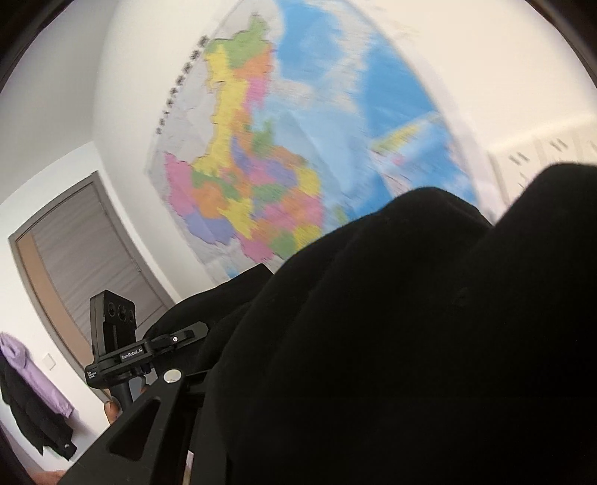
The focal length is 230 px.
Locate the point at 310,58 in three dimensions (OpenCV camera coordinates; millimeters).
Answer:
(19, -343, 294)

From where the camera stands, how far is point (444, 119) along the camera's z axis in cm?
25.6

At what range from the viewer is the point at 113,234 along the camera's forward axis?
4.021 feet

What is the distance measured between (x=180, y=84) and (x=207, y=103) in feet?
0.470

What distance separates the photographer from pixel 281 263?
0.656 metres

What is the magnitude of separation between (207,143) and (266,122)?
214 mm

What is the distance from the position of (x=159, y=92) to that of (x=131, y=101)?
27.6 cm

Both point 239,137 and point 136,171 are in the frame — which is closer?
point 239,137

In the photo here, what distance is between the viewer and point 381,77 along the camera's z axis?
26.7cm

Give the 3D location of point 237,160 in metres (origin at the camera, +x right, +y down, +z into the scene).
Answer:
(-0.154, -0.230, 0.519)

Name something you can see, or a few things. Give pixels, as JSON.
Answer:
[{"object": "grey door", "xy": [82, 254]}]

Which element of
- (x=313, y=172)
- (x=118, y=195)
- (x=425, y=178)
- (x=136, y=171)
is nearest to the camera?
(x=425, y=178)

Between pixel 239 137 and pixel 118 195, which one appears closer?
pixel 239 137

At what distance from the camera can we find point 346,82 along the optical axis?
299 mm

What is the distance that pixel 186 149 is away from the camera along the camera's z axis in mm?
589

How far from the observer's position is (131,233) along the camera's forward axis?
131.3 cm

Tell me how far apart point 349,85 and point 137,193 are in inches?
46.12

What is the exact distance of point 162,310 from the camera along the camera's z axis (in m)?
1.364
